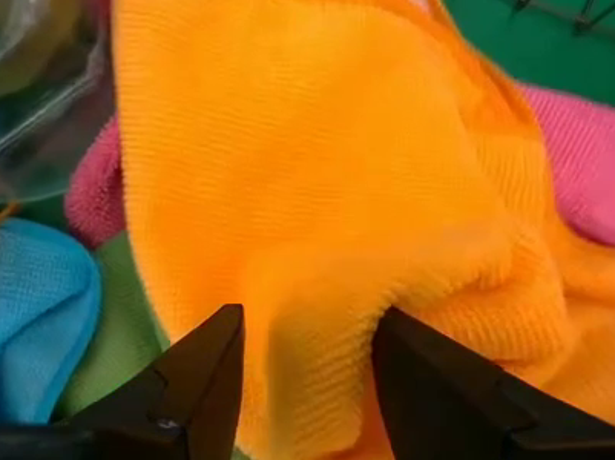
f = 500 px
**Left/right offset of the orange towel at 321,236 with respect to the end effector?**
Right 0.007 metres.

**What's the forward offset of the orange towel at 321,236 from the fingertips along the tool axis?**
Approx. 0.017 metres.

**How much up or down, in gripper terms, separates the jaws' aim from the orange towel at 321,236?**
Up 0.015 metres.

